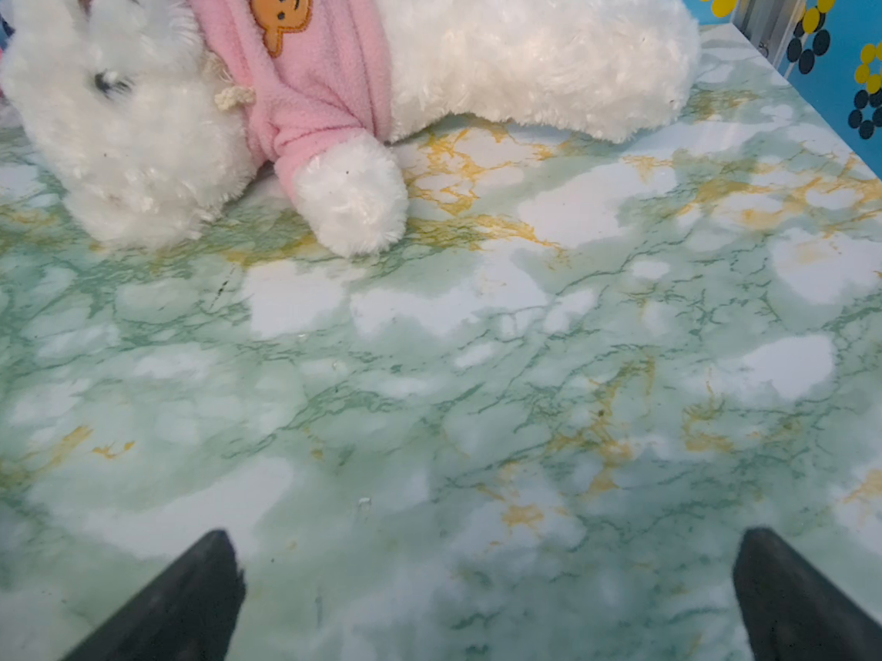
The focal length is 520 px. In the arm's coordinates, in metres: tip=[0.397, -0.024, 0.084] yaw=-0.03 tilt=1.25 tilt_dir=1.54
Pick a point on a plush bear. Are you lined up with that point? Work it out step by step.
Plush bear: at (508, 36)
Where the gripper would land if it went straight down: (474, 651)
Gap right in the image ≈ 0.013 m
Gap up in the image ≈ 0.216 m
Image right, in the arm's axes = (cos(yaw), sin(yaw)) = (cos(-0.03), sin(-0.03)) = (1.000, -0.030)
Image up, in the arm's axes = (-sin(yaw), cos(yaw)) = (0.030, 1.000)
Move = gap right × image right + gap up × image up = 0.013 × (1.000, -0.030) + 0.216 × (0.030, 1.000) = (0.019, 0.216) m
Goal = tip + move = (0.397, -0.024) + (0.019, 0.216) = (0.416, 0.192) m
Length of the move = √(0.019² + 0.216²) = 0.217 m
Lined up (within 0.02 m)? 0.217 ≥ 0.02, so no
